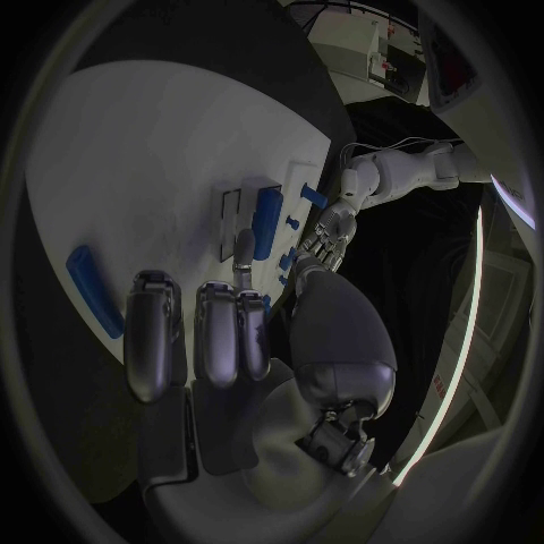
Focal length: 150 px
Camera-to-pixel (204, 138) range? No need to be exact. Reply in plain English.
It's 83 mm away.

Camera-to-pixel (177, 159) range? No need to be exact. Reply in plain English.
It's 76 mm away.

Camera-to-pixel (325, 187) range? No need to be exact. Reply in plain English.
It's 383 mm away.

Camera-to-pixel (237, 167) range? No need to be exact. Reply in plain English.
It's 119 mm away.

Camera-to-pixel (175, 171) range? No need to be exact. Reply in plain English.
It's 78 mm away.

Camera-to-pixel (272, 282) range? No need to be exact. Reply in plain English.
It's 349 mm away.

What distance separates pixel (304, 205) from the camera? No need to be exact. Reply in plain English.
Estimated at 289 mm.

